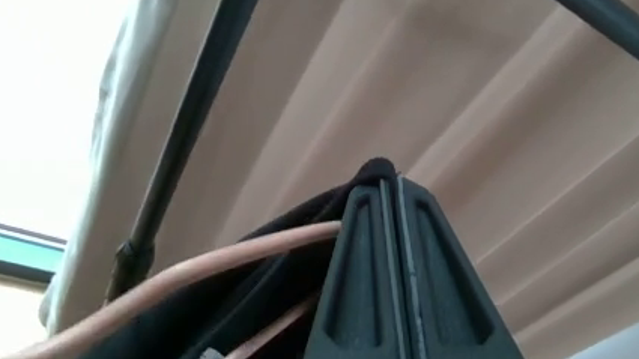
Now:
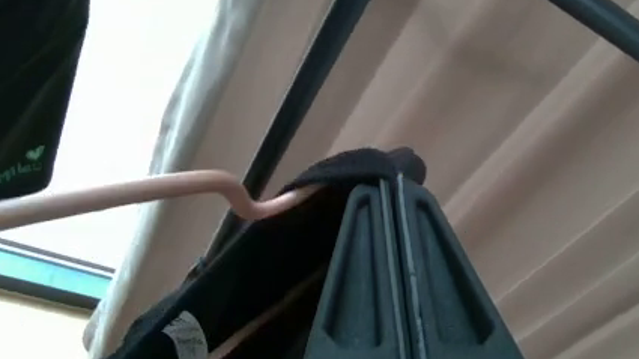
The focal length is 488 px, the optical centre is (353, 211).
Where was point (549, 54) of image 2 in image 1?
[511, 19]
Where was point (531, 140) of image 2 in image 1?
[493, 112]
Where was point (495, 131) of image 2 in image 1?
[455, 101]
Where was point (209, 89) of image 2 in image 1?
[143, 50]
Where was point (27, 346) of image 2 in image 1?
out of view
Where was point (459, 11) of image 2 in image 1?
out of view
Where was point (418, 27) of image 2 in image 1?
out of view
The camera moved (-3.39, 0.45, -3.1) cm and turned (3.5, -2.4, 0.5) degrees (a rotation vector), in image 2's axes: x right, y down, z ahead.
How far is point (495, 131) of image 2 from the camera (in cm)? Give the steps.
Same point in image 1: (455, 101)
Lens distortion: small
Corrected for the turn = (455, 101) rotated by (-3.5, 2.4, -0.5) degrees = (474, 130)
Disparity in x = 474 - 495 = -21 px
Pixels from centre = 474 - 353 = 121 px
Depth = (focal length * move right - pixels from centre * move ahead) / disparity = (488 * (-3.39) - 121 * (-3.1)) / (-21) = (-1654.32 - (-375.1)) / (-21) = -1279.22 / (-21) = 60.9 cm
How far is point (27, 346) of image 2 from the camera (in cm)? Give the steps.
Same point in image 1: out of view, so can't triangulate
Depth by eye ~ 100.1 cm
